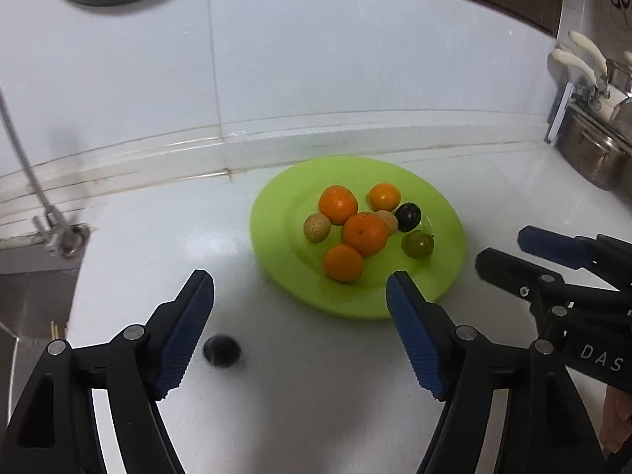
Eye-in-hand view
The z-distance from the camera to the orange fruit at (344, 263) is 23 cm.
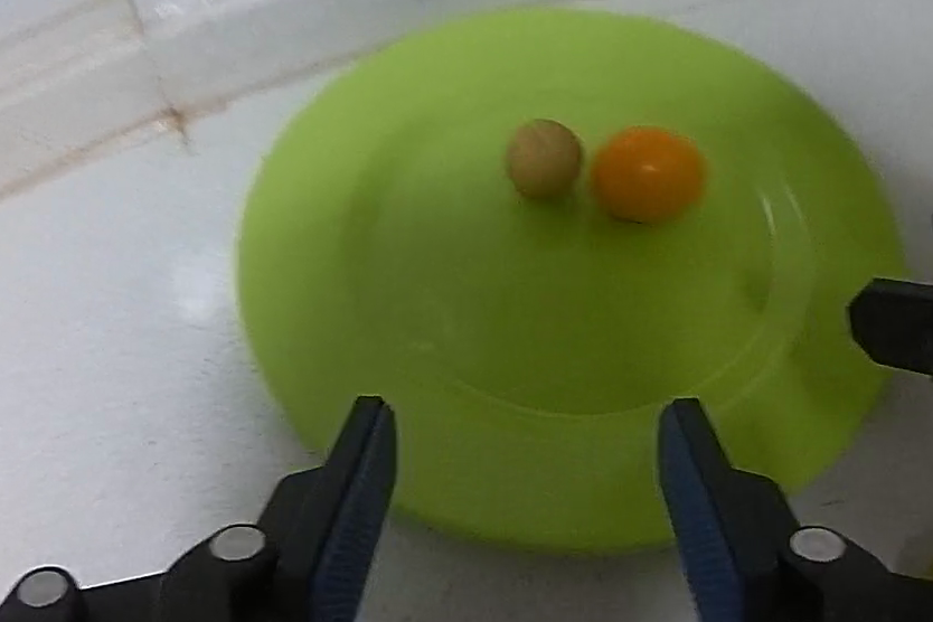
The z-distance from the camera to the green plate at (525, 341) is 20 cm.
